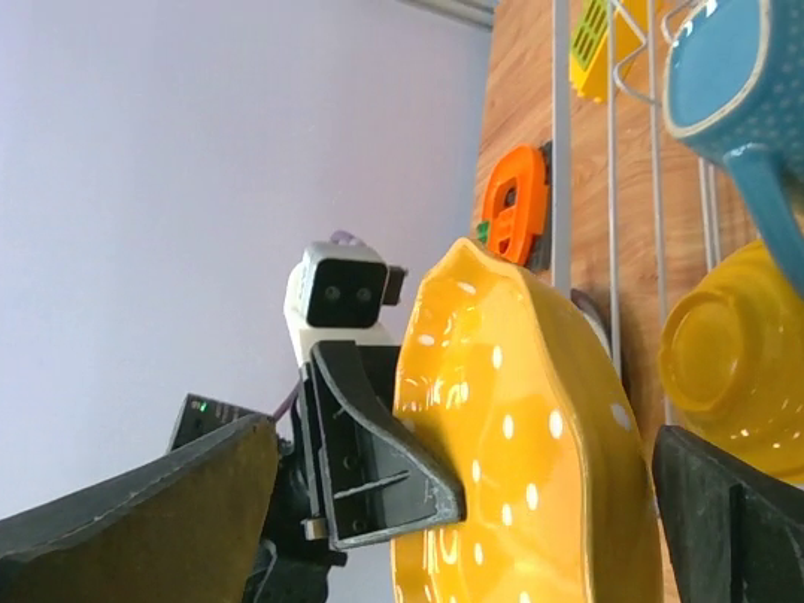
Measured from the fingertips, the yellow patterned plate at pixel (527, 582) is 6.7 cm away.
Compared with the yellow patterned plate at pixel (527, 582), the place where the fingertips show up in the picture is higher.
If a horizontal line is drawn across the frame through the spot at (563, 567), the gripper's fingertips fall above it.
